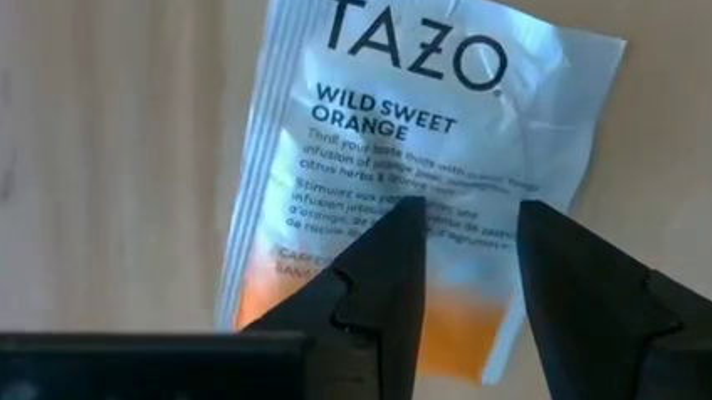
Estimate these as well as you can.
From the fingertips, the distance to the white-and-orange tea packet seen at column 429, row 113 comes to 2.6 cm.
